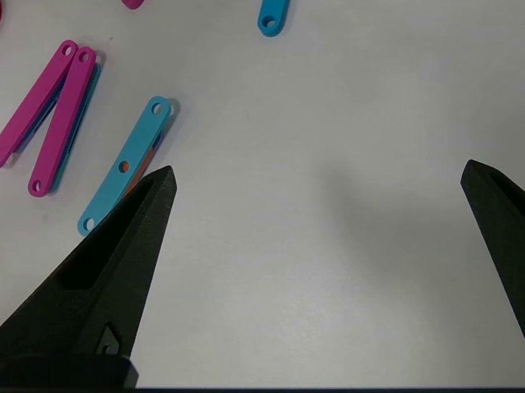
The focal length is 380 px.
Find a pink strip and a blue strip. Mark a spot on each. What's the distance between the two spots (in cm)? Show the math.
Pink strip: at (83, 63), depth ≈ 30.4 cm
Blue strip: at (145, 135), depth ≈ 27.7 cm
Gap in the image plane ≈ 8.8 cm
Depth gap = 30.4 - 27.7 = 2.7 cm
Total distance = √(gap in the image plane² + depth gap²) = √(8.8² + 2.7²) = 9.2 cm
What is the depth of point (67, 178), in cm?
30.5
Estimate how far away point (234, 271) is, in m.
0.252
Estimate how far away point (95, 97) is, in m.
0.311
